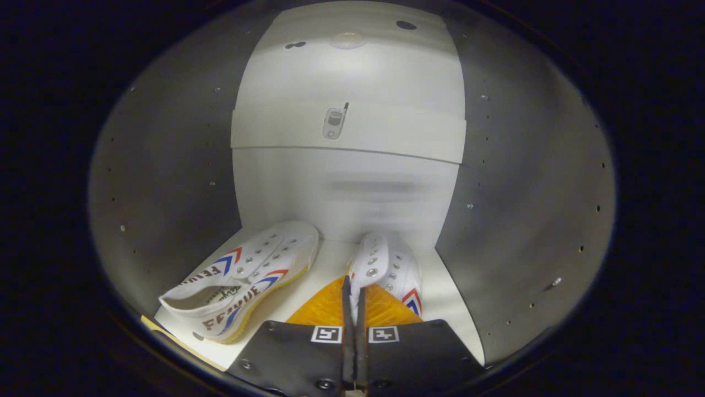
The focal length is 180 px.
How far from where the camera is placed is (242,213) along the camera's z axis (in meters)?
0.27

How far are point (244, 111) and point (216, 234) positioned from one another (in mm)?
220

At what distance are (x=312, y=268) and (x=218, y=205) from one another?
7.06 inches

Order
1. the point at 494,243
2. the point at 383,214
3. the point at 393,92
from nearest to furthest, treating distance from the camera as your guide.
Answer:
the point at 494,243
the point at 393,92
the point at 383,214

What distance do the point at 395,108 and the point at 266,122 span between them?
0.18 meters

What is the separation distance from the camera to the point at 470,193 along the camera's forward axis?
7.65 inches

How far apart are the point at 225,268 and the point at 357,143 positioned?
22.8 cm

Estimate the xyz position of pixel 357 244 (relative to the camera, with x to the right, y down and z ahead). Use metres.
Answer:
(0.001, 0.070, 0.278)

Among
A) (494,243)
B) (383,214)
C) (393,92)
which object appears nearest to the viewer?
(494,243)

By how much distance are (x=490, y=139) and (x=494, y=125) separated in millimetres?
20

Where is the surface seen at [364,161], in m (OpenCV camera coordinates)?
(0.010, -0.066, 0.230)

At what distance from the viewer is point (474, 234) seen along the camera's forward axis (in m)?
0.17

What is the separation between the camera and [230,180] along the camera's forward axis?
0.24m

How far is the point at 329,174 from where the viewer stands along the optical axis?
0.24m

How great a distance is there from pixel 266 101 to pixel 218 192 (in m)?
0.17

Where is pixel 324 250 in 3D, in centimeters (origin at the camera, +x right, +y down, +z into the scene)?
(-4.8, 7.6, 25.6)

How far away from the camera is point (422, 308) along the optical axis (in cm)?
16.0

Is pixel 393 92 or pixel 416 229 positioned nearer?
pixel 393 92

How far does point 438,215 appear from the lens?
25.7 cm

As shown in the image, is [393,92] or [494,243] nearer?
[494,243]

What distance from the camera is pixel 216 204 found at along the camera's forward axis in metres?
0.21

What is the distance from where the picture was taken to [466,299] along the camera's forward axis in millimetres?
154

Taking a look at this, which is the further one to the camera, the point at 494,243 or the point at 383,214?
the point at 383,214
